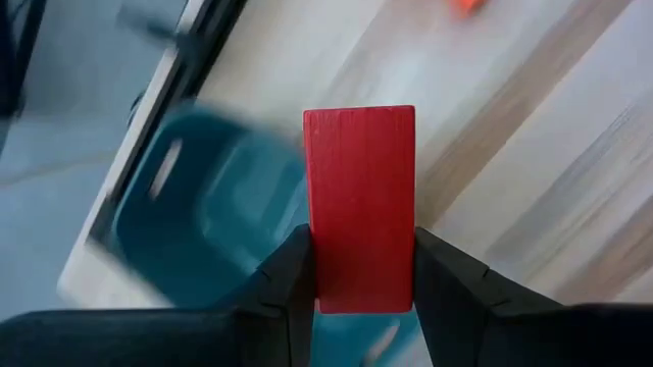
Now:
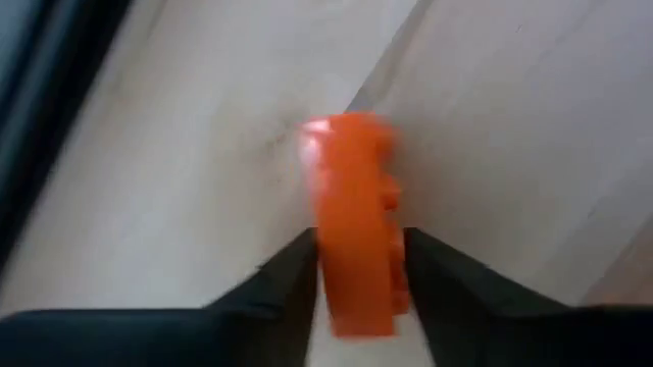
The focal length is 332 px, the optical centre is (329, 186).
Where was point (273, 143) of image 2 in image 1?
out of view
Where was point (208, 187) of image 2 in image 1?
out of view
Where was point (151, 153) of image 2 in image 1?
out of view
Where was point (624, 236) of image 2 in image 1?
out of view
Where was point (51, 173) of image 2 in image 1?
out of view
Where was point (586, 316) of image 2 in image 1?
on the gripper
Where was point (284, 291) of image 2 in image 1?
on the gripper
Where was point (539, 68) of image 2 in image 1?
out of view
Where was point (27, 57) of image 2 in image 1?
out of view
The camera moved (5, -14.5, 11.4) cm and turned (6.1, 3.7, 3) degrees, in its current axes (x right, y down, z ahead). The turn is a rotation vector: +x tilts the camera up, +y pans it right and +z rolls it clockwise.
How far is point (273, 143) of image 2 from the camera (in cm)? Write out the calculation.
Match in image 1: out of view, so can't triangulate
Depth ≈ 12.5 cm
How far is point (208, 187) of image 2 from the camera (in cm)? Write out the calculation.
Match in image 1: out of view, so can't triangulate
Depth ≈ 13.2 cm
